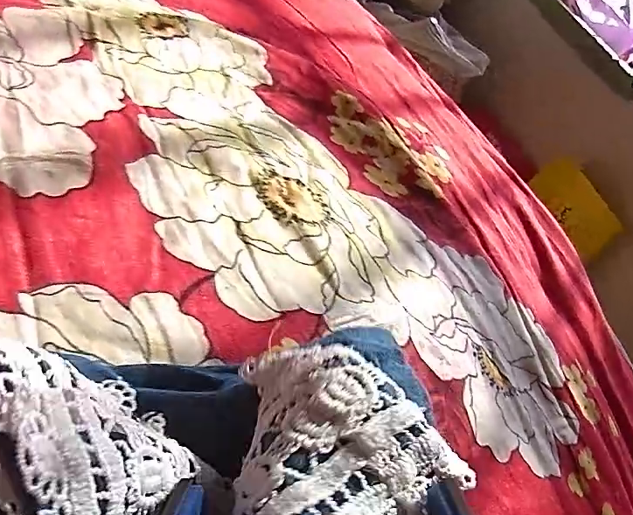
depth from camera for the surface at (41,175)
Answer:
It's roughly 19.3 centimeters from the lens.
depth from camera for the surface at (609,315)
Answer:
It's roughly 143.8 centimeters from the lens.
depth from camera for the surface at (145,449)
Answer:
It's roughly 11.1 centimeters from the lens.
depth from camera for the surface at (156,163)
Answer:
It's roughly 23.5 centimeters from the lens.
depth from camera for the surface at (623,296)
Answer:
It's roughly 141.3 centimeters from the lens.
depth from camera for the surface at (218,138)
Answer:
It's roughly 27.5 centimeters from the lens.
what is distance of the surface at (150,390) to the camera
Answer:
It's roughly 14.4 centimeters from the lens.
